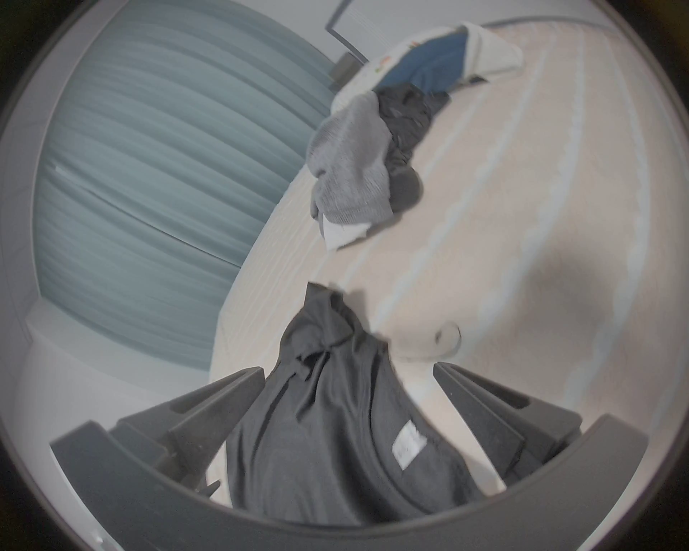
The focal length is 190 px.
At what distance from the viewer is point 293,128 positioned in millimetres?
1039

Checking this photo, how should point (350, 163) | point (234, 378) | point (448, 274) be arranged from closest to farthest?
point (234, 378) < point (448, 274) < point (350, 163)

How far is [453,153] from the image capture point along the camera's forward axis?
179 millimetres

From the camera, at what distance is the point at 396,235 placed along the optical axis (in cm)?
19.9

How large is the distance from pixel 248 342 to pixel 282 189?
3.779ft

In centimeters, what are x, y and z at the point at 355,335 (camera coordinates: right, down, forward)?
(1.1, 5.6, 17.1)

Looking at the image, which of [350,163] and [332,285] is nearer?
[350,163]

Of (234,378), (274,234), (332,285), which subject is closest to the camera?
(234,378)

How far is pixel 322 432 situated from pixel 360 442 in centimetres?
4.9

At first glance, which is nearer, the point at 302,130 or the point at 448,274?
the point at 448,274

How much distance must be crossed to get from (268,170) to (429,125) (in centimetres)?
123.0

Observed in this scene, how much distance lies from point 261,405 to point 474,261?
36.7cm

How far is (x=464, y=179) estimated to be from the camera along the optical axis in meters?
0.156

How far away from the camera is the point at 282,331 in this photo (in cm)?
31.3

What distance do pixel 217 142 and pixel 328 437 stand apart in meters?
1.528

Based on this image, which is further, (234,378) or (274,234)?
(274,234)

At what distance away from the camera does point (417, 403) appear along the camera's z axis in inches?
4.49

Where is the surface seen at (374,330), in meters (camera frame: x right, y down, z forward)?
(0.029, 0.051, 0.171)

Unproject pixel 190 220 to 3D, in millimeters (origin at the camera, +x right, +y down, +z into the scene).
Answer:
(-1132, -412, 1088)

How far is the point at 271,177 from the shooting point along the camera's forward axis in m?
1.167

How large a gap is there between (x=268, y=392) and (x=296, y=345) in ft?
0.465

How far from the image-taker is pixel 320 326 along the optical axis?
18.1cm

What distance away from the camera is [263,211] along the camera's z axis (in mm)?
1273
